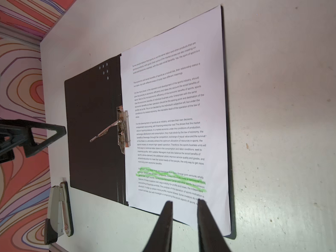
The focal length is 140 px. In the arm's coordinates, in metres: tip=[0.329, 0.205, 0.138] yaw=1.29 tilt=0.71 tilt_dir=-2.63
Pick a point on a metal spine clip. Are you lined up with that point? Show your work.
Metal spine clip: at (122, 130)
Where the gripper would land if it went straight down: (227, 166)
Gap right in the picture ≈ -0.223 m
Gap up in the picture ≈ 0.046 m
Picture right, in the arm's axes = (cos(yaw), sin(yaw)) = (cos(1.29), sin(1.29)) = (0.277, 0.961)
Picture up, in the arm's axes = (-sin(yaw), cos(yaw)) = (-0.961, 0.277)
Move = gap right * picture right + gap up * picture up = -0.223 * (0.277, 0.961) + 0.046 * (-0.961, 0.277) = (-0.106, -0.202) m
Goal = tip + move = (0.329, 0.205) + (-0.106, -0.202) = (0.223, 0.003) m
Length of the move = sqrt((-0.106)^2 + (-0.202)^2) = 0.228 m
Lined up (within 0.02 m)? 0.228 >= 0.02, so no
